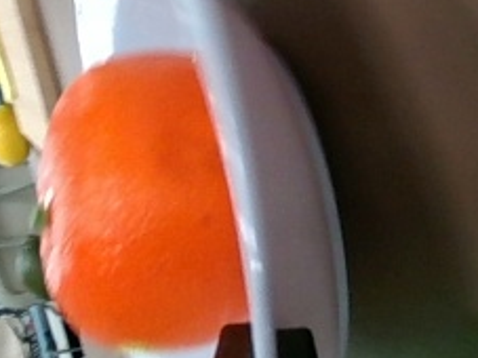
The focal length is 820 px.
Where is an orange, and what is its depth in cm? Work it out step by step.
Pixel: (140, 251)
Opposite edges: (108, 61), (156, 348)
Span in the image = √((156 - 108)² + (348 - 61)²) = 291 px
Physical span ≈ 6.7 cm
Depth = focal length × physical span / span in the image = 820 × 6.7 / 291 = 18.9 cm
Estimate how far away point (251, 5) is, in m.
0.23
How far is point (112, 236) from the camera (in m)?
0.17
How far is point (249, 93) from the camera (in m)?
0.16
